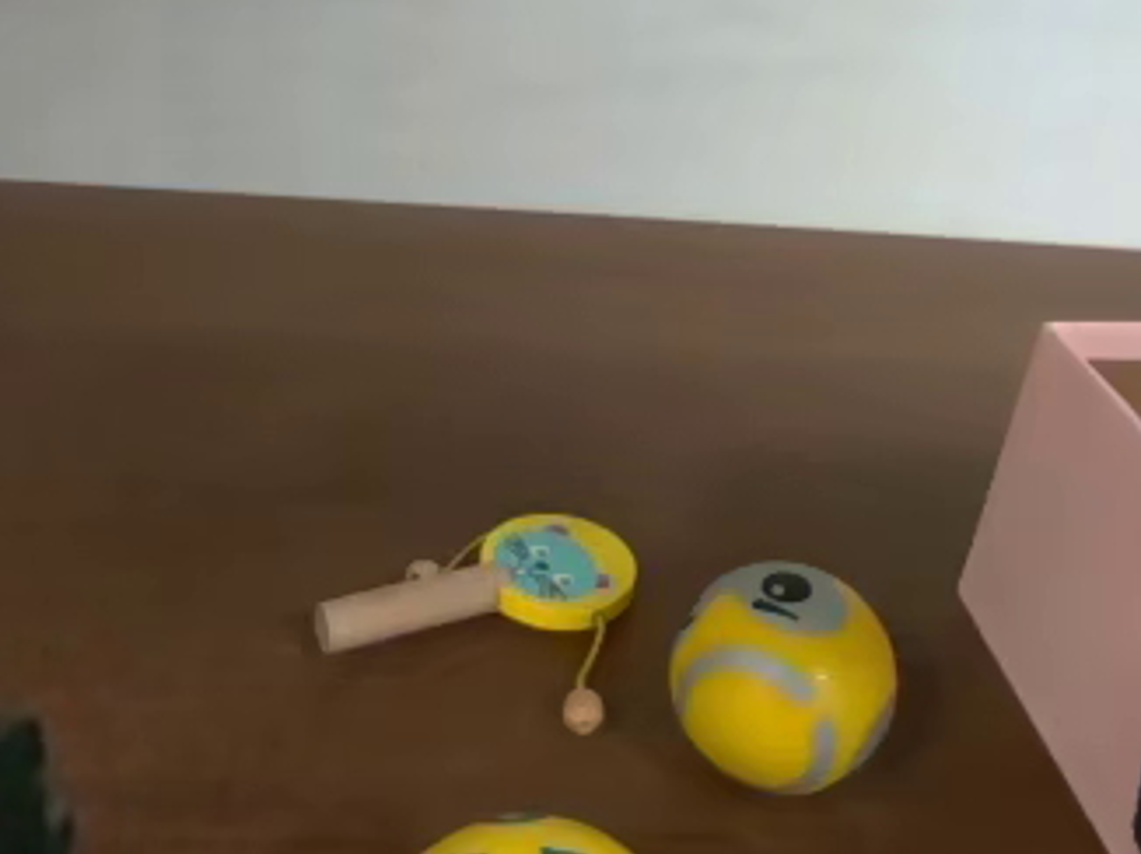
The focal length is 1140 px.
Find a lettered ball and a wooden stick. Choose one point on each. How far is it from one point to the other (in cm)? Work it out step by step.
Lettered ball: at (785, 663), depth ≈ 27.2 cm
Wooden stick: at (411, 607), depth ≈ 33.1 cm
Offset across the image ≈ 10.0 cm
Depth offset = 33.1 - 27.2 = 5.9 cm
Distance = √(offset across the image² + depth offset²) = √(10.0² + 5.9²) = 11.6 cm
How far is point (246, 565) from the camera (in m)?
0.359
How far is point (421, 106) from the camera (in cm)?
58.5
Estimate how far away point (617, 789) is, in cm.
29.8
